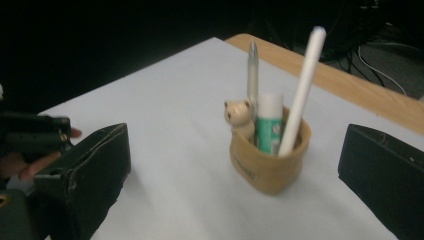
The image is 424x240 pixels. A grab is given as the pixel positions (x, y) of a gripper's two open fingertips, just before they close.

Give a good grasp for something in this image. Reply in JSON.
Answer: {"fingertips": [[235, 90], [312, 119]]}

